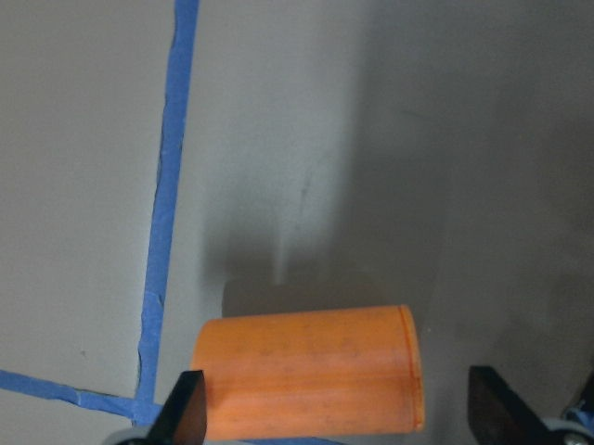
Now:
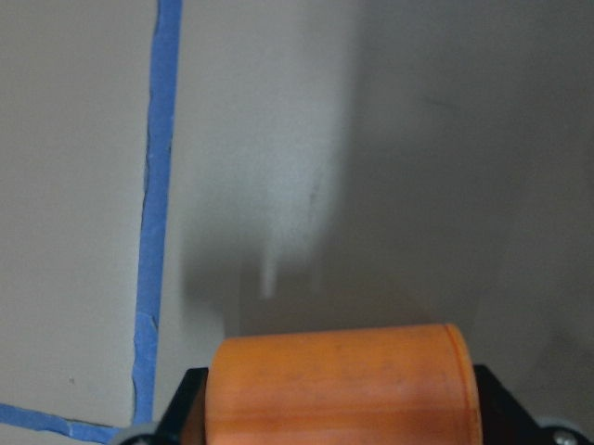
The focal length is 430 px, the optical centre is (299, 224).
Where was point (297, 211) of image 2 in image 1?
[290, 204]
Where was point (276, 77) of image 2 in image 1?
[275, 87]
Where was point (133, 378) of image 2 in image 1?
[139, 352]
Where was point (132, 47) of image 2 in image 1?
[151, 58]
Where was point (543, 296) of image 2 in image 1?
[502, 284]
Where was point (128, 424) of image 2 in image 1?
[133, 394]
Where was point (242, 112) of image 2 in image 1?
[245, 117]
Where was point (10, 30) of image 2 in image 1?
[45, 39]
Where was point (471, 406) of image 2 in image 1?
moved
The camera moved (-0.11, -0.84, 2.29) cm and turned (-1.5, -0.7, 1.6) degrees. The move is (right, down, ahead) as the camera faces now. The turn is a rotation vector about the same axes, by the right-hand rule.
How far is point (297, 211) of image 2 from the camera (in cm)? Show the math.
Same point in image 1: (290, 204)
Lens distortion: small
Without the rotation = (290, 204) rotated by (1.5, 0.7, -1.6) degrees = (295, 193)
Parallax in y = 193 - 211 = -18 px
Pixels from centre = 193 - 224 = -31 px
Depth = (focal length × move down - pixels from centre × move ahead) / parallax = (430 × (-0.84) - (-31) × 2.29) / (-18) = (-361.2 - (-70.99)) / (-18) = -290.21 / (-18) = 16.1 cm
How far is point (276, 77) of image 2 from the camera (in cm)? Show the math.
Same point in image 1: (275, 87)
Lens distortion: small
Without the rotation = (275, 87) rotated by (1.5, 0.7, -1.6) degrees = (276, 75)
Parallax in y = 75 - 77 = -2 px, too small to triangulate
Depth by eye ≈ 15.1 cm
